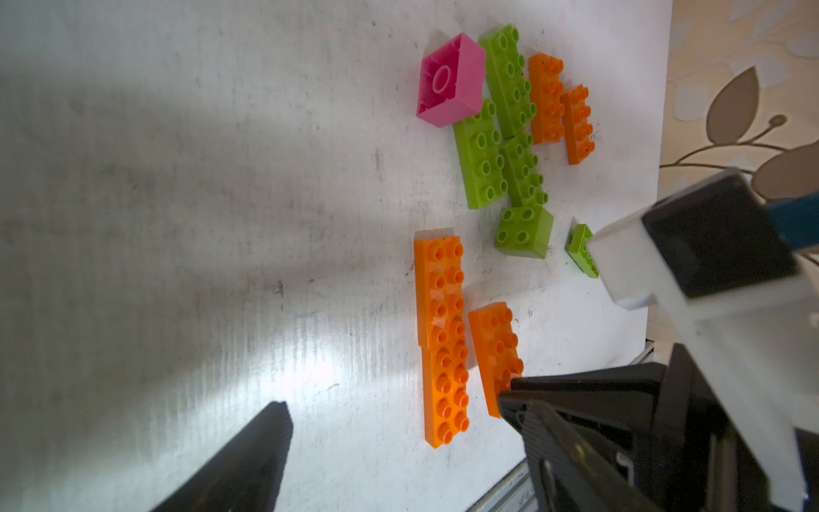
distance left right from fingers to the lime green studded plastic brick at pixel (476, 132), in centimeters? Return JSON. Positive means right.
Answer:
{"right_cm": 4.3}
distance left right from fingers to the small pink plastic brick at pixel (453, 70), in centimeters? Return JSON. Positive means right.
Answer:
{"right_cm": 2.3}
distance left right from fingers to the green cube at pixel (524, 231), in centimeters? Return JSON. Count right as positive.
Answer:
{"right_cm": 8.2}
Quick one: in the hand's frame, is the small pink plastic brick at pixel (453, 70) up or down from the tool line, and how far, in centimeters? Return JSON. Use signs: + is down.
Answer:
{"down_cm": -10.1}
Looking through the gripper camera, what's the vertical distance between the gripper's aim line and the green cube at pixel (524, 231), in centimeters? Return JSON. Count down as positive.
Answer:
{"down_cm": -1.2}
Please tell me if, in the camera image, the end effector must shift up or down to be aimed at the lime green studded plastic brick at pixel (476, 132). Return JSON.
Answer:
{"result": "up"}
